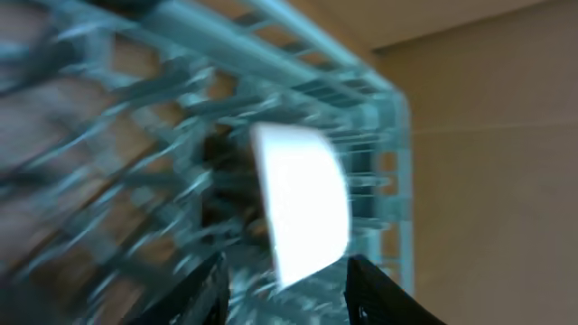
How far from the tips of my gripper is the bowl @ 302,199? -> Approximately 8.1 cm
